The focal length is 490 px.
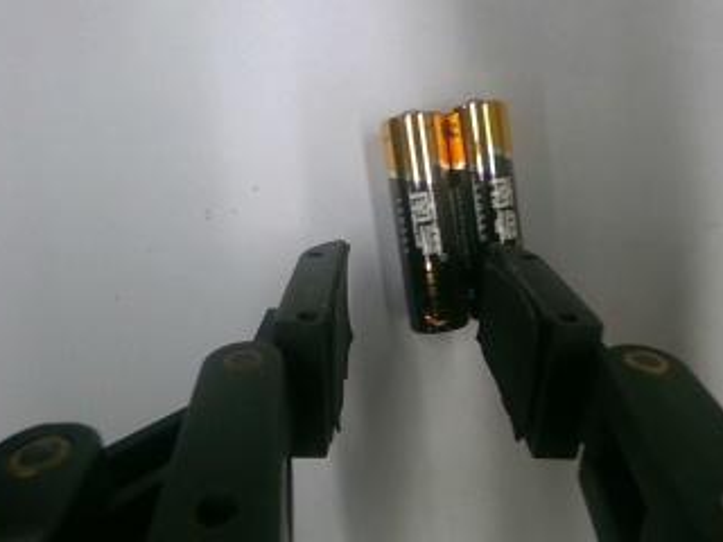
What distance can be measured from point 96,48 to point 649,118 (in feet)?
0.440

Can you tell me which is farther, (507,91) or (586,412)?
(507,91)

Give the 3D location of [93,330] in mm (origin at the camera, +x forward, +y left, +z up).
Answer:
(123, 66, -15)

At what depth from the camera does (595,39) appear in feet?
0.384

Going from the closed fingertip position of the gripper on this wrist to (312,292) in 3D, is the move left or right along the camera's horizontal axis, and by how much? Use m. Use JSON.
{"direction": "left", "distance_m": 0.020}

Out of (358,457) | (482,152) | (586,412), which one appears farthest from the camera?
(358,457)

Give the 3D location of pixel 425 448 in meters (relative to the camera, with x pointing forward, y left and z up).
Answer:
(0.127, -0.017, -0.046)

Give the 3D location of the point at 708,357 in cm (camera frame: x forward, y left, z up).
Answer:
(12.6, -9.2, -2.3)

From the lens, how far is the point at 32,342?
4.84 inches

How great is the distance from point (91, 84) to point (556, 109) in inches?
4.38

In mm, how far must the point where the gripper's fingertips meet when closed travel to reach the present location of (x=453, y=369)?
25

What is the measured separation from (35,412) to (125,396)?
2.3 centimetres

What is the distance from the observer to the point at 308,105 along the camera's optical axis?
4.63 inches

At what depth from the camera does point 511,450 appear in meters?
0.128

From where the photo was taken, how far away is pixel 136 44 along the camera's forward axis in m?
0.115

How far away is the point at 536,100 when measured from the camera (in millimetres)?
118

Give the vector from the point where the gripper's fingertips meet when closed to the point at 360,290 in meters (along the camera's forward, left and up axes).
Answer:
(0.010, 0.012, 0.002)

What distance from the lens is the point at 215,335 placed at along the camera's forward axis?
12.3cm

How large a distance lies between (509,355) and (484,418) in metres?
0.051

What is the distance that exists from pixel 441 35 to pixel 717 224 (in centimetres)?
8.5

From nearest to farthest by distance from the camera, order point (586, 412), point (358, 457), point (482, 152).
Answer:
point (586, 412) < point (482, 152) < point (358, 457)

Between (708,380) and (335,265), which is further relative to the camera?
(708,380)

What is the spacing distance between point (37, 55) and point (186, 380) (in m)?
0.084

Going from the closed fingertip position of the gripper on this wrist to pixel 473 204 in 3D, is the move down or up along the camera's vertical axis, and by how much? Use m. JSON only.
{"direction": "up", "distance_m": 0.021}

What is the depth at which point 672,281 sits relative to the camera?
0.405ft

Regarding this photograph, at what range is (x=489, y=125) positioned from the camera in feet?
0.348
